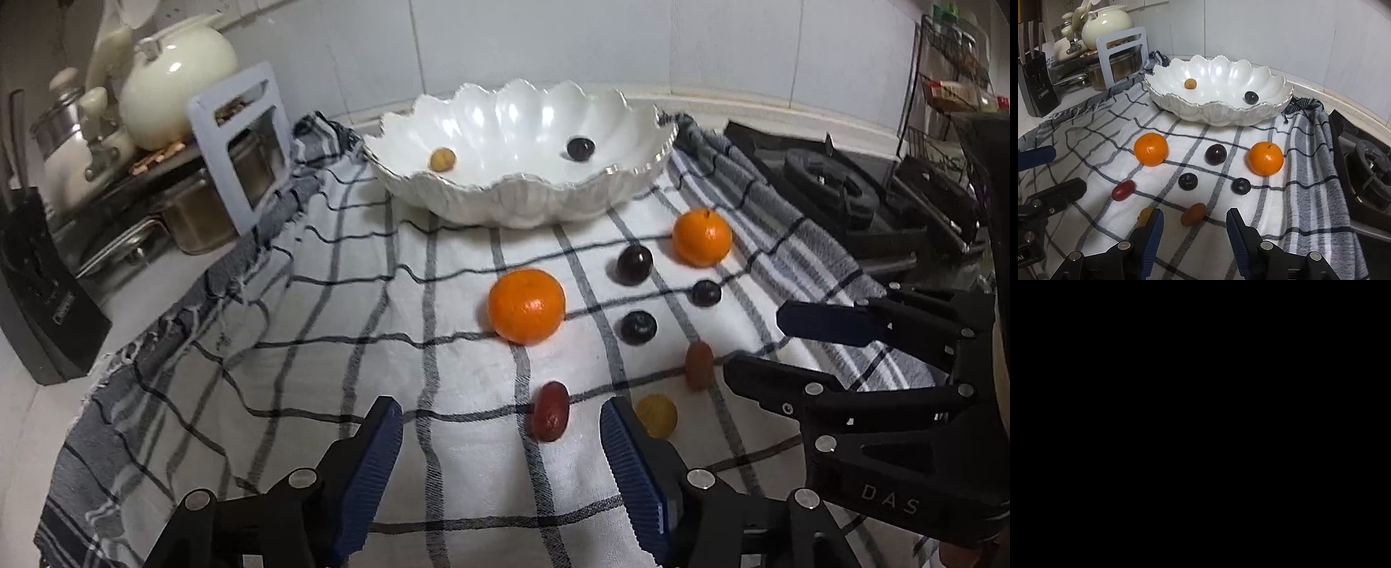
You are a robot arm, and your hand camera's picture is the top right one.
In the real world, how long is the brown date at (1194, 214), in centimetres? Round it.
Probably 3 cm.
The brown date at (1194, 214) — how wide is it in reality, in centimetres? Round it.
The brown date at (1194, 214): about 2 cm.
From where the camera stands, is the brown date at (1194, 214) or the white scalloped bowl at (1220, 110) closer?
It looks like the brown date is nearer.
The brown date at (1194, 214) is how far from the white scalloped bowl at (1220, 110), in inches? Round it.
About 5 in, straight-line.
